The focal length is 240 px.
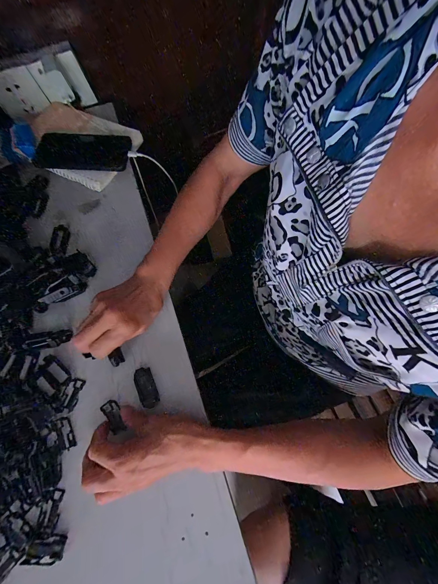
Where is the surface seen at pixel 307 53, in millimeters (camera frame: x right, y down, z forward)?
(66, -178, 183)

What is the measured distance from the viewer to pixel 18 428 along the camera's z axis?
0.311 metres

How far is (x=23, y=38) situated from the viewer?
17.41 inches

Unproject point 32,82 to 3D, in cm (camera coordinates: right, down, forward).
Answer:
(-34.1, -38.3, 44.6)

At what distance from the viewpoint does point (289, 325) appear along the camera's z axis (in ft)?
1.243

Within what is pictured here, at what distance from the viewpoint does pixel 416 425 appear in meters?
0.217

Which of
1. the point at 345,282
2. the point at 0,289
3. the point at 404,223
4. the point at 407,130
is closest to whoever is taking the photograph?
the point at 407,130

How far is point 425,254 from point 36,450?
1.462ft

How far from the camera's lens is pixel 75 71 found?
485 mm

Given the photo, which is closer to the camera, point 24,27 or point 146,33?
point 146,33

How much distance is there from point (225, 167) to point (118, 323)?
0.256m

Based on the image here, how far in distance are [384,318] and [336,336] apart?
48mm

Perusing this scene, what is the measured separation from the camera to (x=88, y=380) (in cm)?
33.4

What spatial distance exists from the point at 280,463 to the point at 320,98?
13.19 inches

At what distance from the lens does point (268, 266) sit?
0.324 metres

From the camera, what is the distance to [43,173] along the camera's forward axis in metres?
0.433

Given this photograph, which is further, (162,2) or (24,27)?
(24,27)

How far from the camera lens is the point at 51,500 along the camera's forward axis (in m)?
0.290

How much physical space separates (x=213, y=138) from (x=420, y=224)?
0.494 meters

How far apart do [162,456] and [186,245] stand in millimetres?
273

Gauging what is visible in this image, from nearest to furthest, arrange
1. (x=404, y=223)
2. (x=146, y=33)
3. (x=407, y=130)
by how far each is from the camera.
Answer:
(x=407, y=130)
(x=404, y=223)
(x=146, y=33)

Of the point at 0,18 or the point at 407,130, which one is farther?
the point at 0,18

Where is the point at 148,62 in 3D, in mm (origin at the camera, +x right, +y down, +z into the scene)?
(-93, -304, 325)
